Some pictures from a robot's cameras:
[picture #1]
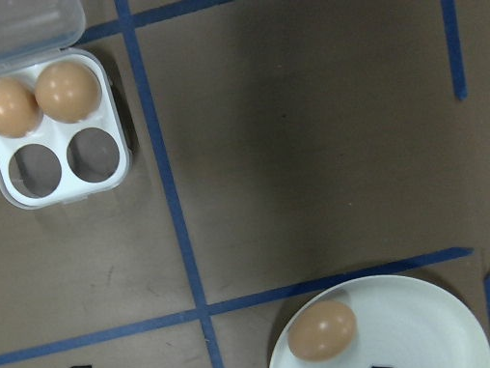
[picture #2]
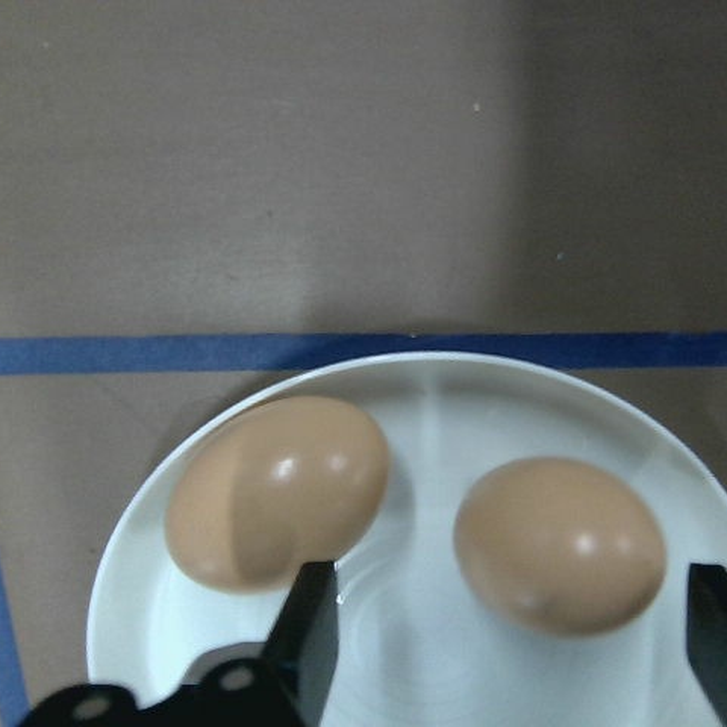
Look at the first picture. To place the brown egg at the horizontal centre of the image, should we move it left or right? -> Left
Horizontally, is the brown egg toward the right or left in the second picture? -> Right
